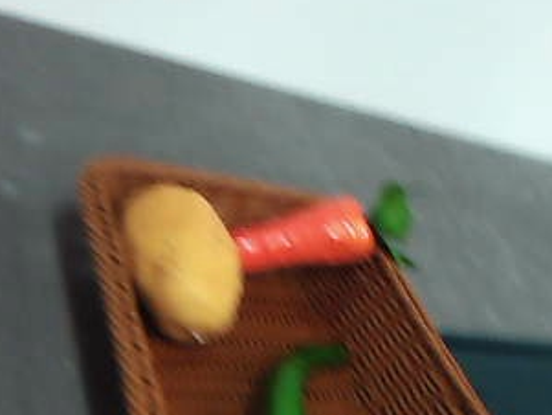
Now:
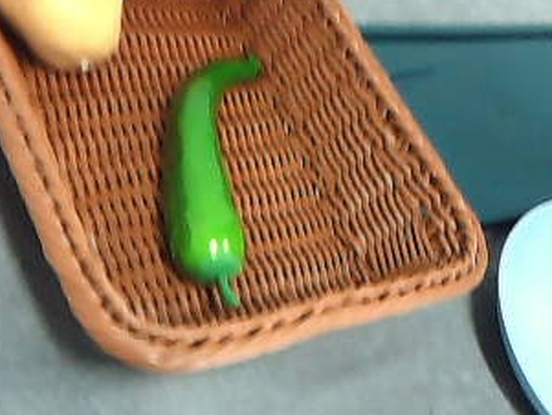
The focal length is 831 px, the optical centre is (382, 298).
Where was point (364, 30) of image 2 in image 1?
[441, 334]
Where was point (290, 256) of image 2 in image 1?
out of view
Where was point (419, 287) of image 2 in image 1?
out of view
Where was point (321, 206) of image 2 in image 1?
out of view
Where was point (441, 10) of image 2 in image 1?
[507, 328]
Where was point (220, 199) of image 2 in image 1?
out of view
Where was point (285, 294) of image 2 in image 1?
out of view
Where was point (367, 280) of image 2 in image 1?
out of view
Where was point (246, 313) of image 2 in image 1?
out of view
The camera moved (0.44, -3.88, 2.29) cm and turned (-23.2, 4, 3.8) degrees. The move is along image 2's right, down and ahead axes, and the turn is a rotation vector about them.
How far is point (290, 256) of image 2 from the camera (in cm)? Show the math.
In image 1: out of view, so can't triangulate
Depth by eye: about 40.3 cm
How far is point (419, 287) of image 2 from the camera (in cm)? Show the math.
In image 1: out of view, so can't triangulate
Depth by eye: about 36.3 cm
